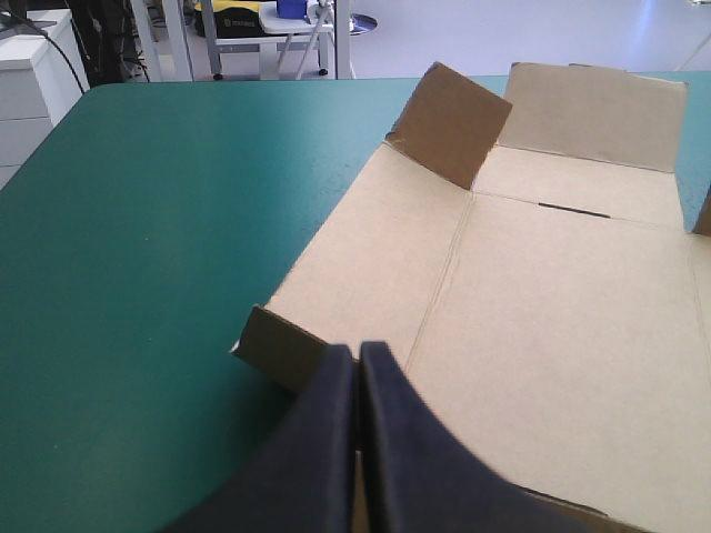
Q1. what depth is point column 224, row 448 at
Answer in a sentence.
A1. In this image, the depth of point column 224, row 448 is roughly 12.1 inches.

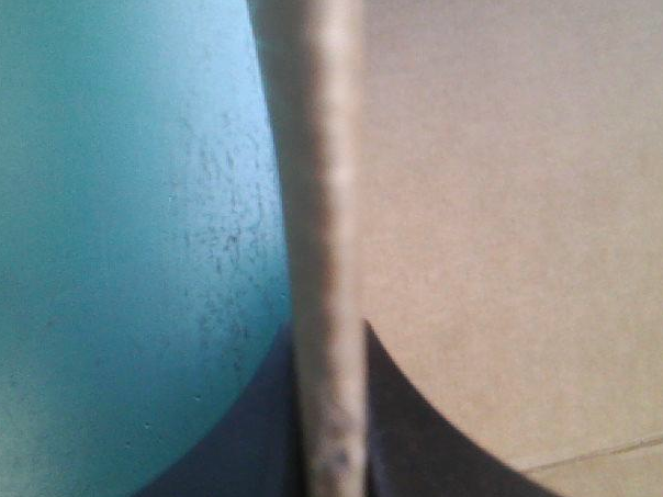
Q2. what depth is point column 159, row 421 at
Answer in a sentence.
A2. In this image, the depth of point column 159, row 421 is roughly 12.1 inches.

